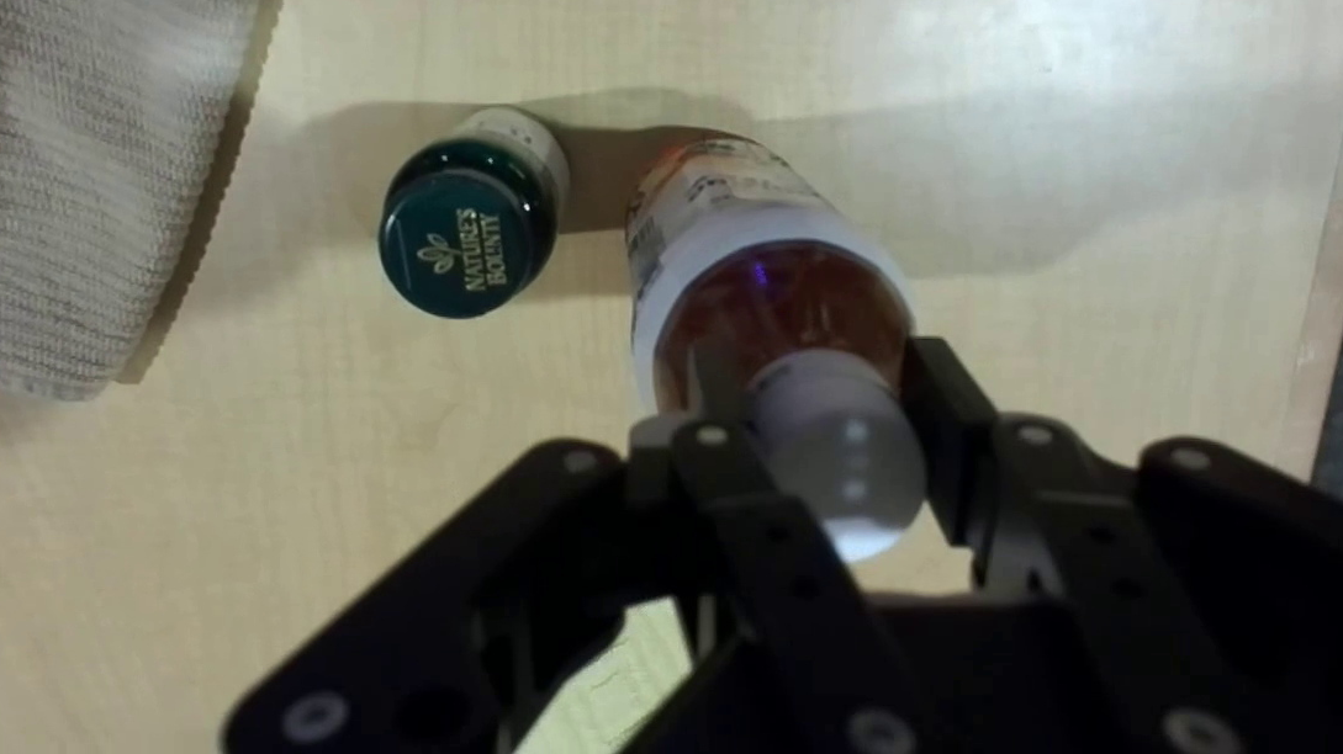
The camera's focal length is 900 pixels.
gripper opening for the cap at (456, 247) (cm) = 4.0
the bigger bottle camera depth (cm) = 19.2
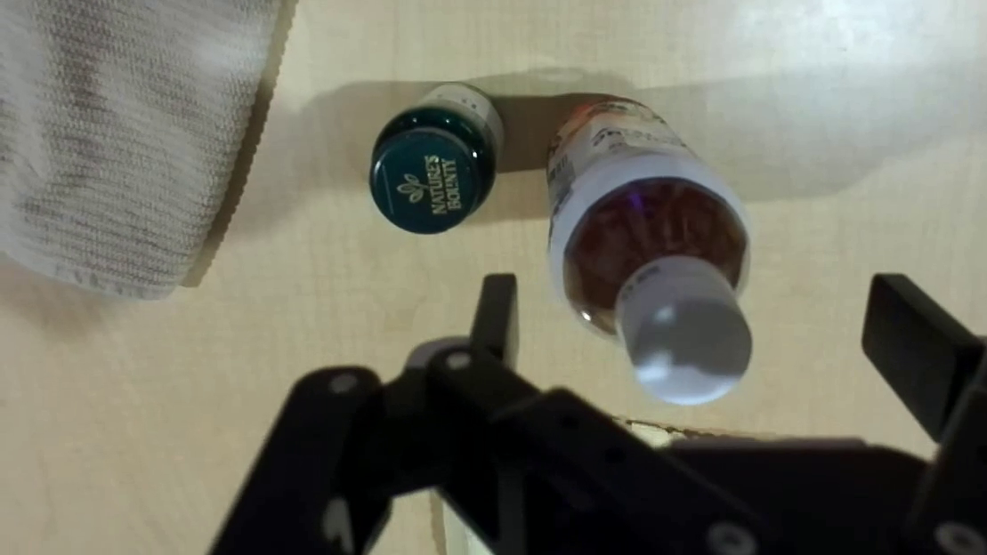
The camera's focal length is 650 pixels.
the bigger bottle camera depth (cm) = 19.2
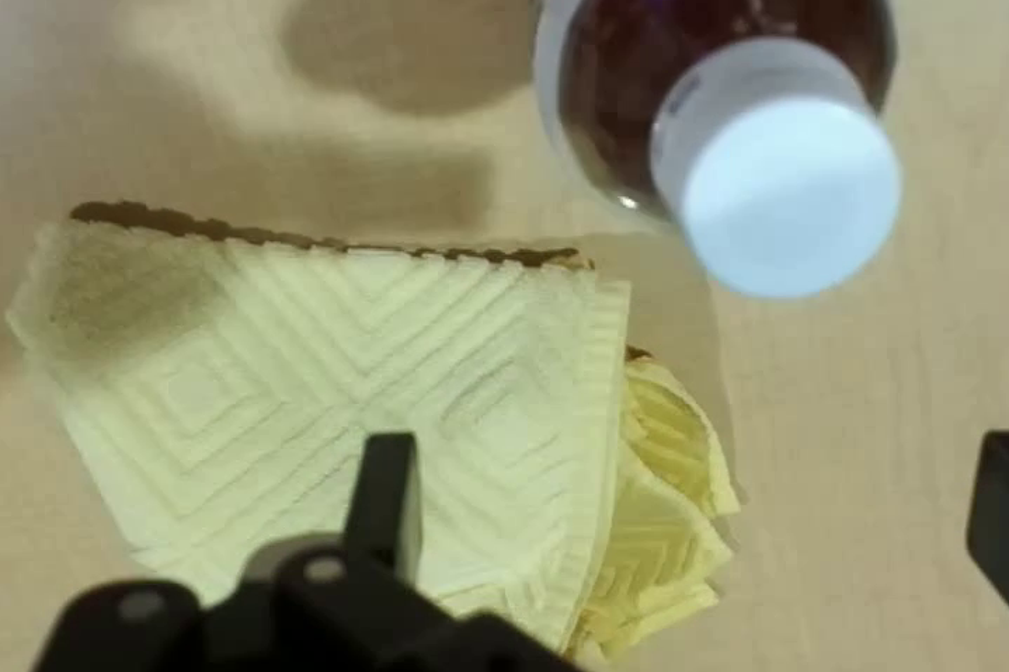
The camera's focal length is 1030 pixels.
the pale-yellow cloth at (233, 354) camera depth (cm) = 35.5
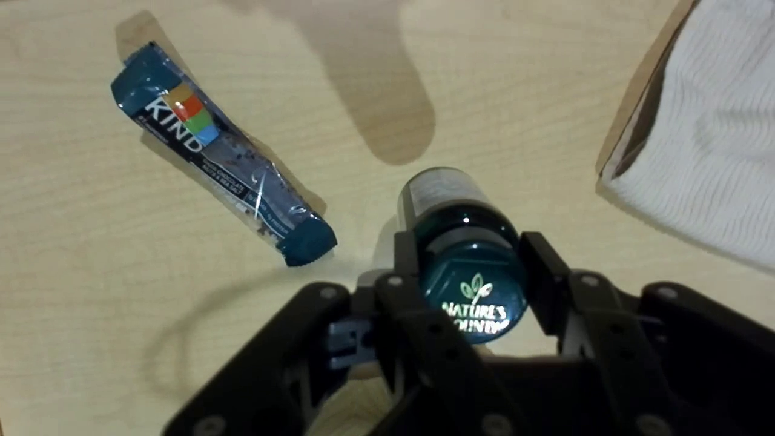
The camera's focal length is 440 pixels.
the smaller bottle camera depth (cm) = 15.3
